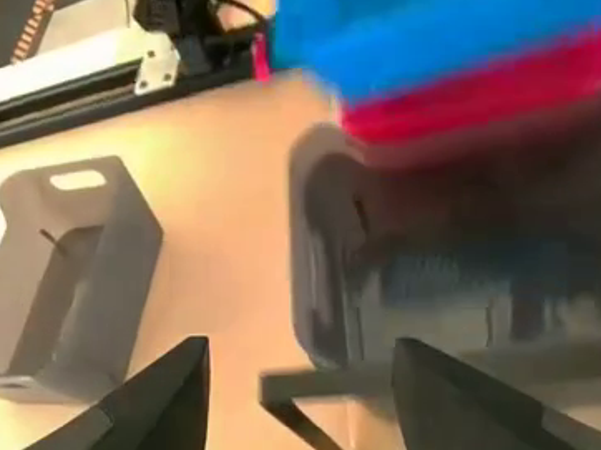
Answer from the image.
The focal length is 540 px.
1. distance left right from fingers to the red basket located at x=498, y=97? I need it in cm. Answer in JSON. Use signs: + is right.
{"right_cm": 11.8}
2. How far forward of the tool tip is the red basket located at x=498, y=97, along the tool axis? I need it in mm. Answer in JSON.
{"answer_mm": 199}
